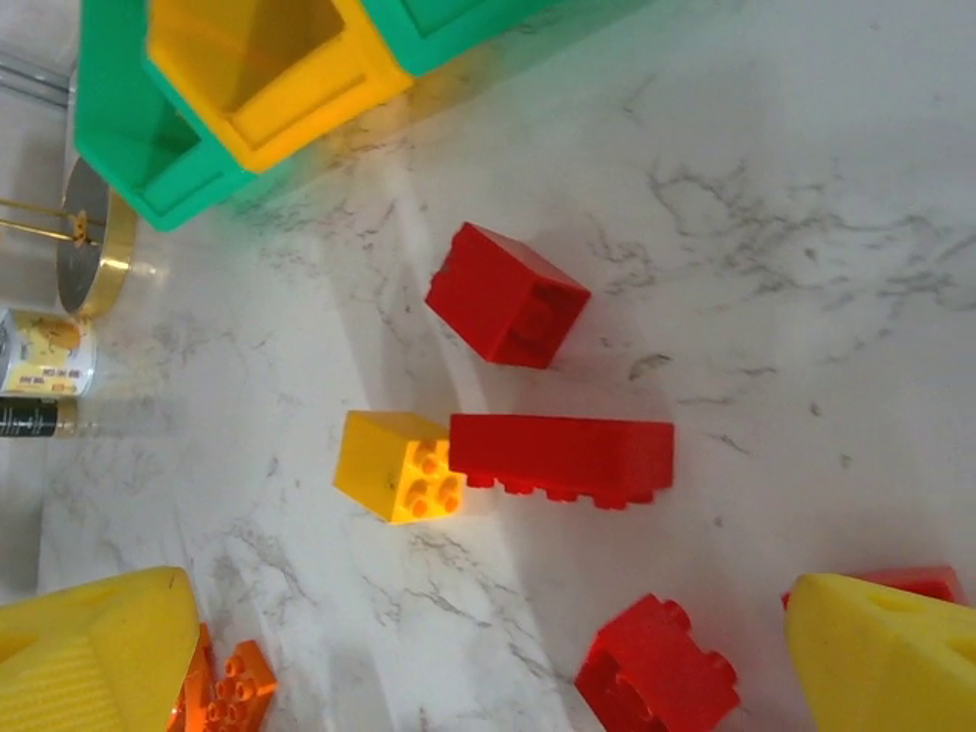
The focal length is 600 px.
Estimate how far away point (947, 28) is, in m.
0.142
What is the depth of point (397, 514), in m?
0.213
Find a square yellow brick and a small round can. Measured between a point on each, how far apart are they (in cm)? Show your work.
Square yellow brick: at (391, 468), depth ≈ 21.4 cm
Small round can: at (46, 349), depth ≈ 51.1 cm
Gap in the image plane ≈ 34.9 cm
Depth gap = 51.1 − 21.4 = 29.7 cm
Distance = √(gap in the image plane² + depth gap²) = √(34.9² + 29.7²) = 45.8 cm
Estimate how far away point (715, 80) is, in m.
0.178
